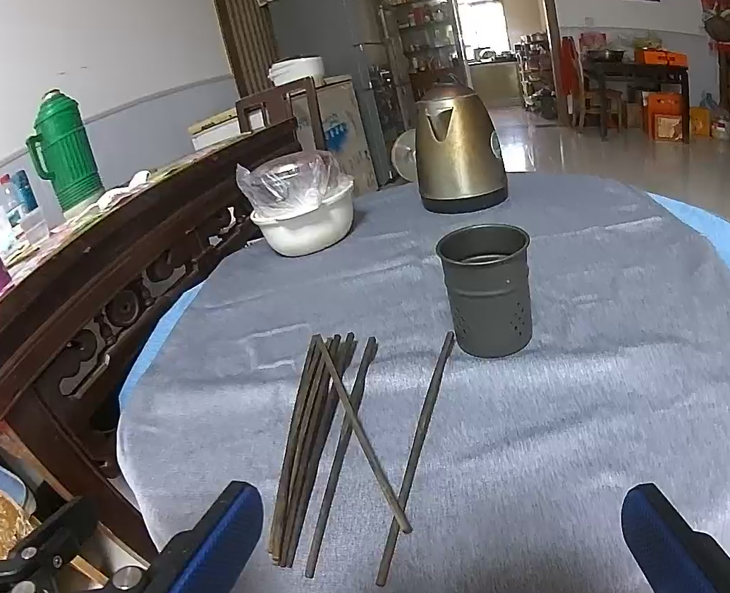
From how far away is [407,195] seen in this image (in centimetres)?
85.9

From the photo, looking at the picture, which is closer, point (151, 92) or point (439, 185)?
point (439, 185)

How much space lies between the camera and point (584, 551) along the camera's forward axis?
0.665 ft

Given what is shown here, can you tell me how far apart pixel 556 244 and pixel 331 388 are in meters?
0.350

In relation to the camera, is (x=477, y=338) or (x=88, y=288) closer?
(x=477, y=338)

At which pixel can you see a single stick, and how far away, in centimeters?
[414,456], 30.5 centimeters

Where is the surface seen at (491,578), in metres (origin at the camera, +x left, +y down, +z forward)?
(-0.071, 0.166, 0.209)

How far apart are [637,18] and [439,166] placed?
446.0 centimetres

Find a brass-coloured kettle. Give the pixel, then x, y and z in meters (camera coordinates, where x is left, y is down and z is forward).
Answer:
[460, 157], at (-0.146, -0.226, 0.662)

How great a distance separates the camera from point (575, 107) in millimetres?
3804

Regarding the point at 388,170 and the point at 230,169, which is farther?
the point at 388,170

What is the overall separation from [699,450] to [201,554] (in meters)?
0.315

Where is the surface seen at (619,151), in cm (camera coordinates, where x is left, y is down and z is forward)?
(-195.9, -124.6, 291.4)

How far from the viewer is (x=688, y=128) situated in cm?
298.1

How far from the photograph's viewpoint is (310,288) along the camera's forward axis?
1.978ft

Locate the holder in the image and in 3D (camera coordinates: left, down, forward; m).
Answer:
(487, 297), at (-0.100, 0.000, 0.347)

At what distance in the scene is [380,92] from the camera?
3.023 meters

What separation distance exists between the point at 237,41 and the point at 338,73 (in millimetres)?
758

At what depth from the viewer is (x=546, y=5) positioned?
342.7cm

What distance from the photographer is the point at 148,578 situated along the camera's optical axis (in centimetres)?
6.6
